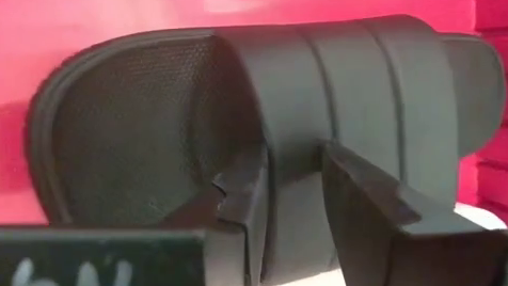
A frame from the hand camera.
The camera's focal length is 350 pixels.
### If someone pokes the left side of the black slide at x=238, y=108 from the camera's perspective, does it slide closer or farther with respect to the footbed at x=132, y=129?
Farther.

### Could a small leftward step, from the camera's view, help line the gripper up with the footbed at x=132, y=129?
Yes.

